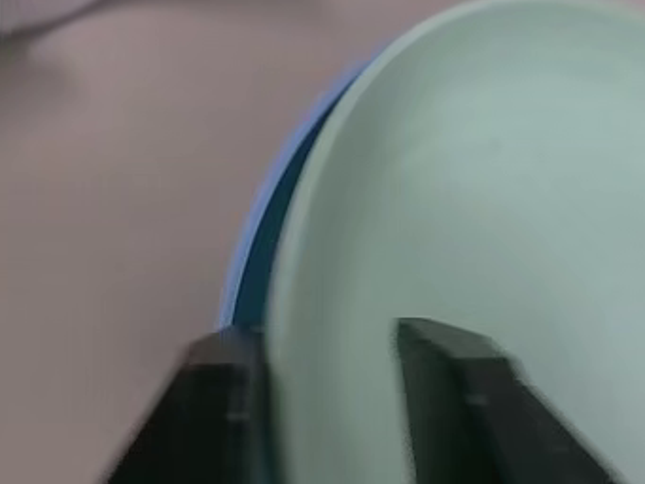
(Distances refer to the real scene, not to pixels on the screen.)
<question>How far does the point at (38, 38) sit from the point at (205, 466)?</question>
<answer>approx. 10.8 centimeters</answer>
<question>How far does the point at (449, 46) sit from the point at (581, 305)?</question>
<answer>approx. 6.4 centimeters</answer>
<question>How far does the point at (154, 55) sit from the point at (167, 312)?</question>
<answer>approx. 5.5 centimeters</answer>
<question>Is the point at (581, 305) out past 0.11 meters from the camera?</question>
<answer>yes</answer>
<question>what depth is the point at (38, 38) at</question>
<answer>approx. 14.5 centimeters</answer>
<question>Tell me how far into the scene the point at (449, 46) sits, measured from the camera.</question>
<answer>approx. 14.6 centimeters</answer>
